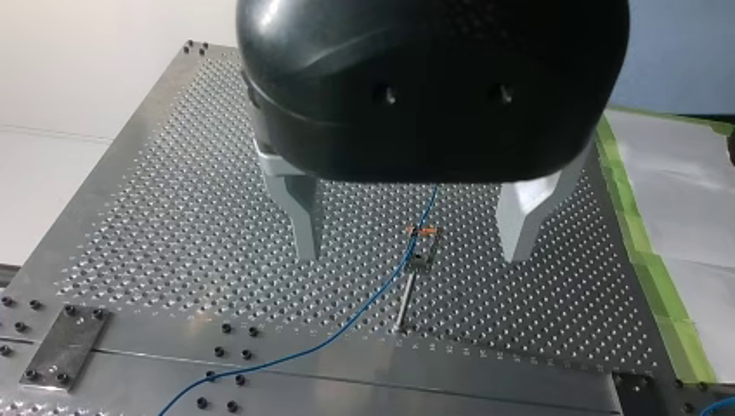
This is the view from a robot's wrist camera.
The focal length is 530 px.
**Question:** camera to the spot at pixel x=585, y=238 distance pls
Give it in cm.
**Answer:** Roughly 78.6 cm from the viewpoint.

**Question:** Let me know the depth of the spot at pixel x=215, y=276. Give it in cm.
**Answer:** 64.9 cm from the camera.

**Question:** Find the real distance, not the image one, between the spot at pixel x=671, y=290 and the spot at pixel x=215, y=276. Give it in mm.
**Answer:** The distance is about 610 mm.

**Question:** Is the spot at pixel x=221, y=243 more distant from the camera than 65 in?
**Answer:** no

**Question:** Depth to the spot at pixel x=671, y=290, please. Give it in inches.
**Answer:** I'd estimate 28.7 in.

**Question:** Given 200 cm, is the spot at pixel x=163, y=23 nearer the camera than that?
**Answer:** yes

